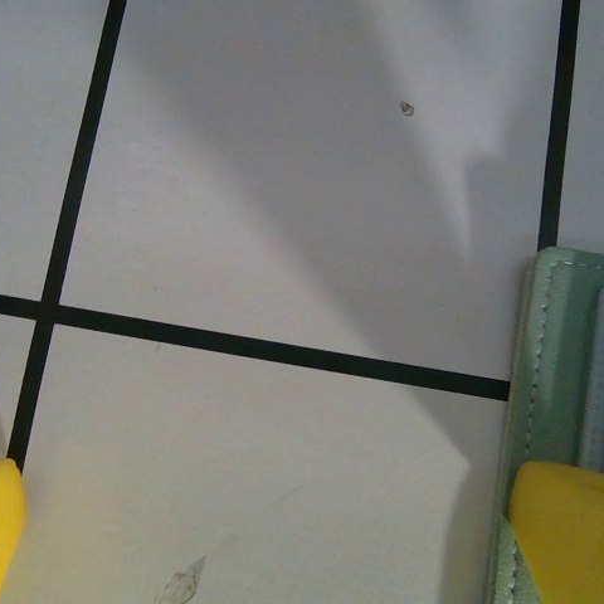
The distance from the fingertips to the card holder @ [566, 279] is 7.3 cm.
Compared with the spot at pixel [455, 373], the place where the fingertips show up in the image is lower.
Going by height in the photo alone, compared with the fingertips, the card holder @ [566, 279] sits higher.
